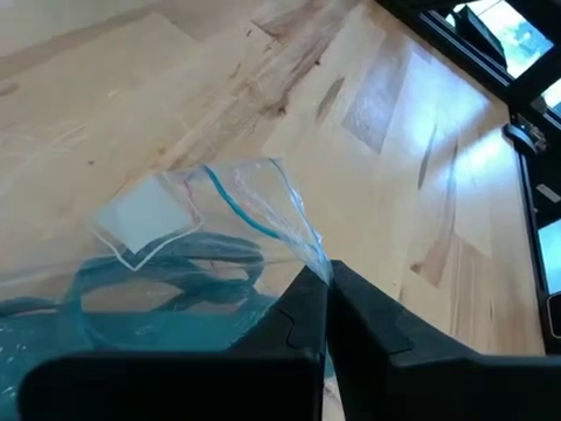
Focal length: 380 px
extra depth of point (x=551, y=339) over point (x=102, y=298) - 130 mm
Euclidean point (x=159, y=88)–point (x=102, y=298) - 150 mm
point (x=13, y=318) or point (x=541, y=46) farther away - point (x=541, y=46)
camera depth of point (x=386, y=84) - 432 mm
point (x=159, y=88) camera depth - 255 mm
